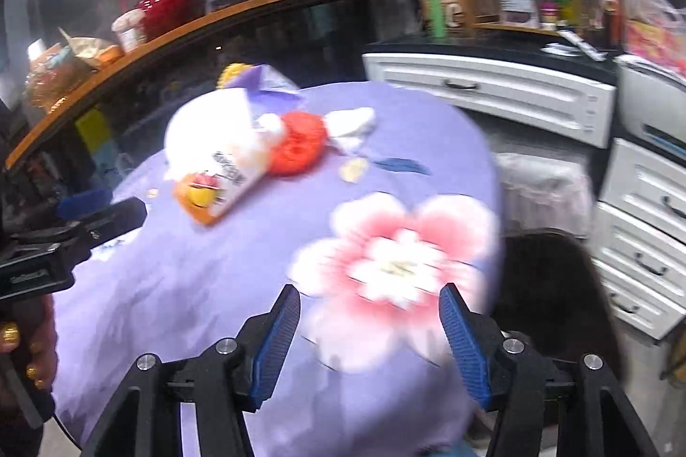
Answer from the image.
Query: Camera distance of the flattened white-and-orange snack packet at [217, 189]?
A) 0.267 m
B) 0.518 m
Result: A) 0.267 m
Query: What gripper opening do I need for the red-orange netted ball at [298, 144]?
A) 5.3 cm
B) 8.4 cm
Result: A) 5.3 cm
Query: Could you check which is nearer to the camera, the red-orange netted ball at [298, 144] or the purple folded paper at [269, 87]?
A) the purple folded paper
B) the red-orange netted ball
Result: B) the red-orange netted ball
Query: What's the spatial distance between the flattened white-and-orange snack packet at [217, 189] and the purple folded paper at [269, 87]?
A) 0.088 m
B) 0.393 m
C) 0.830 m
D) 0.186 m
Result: D) 0.186 m
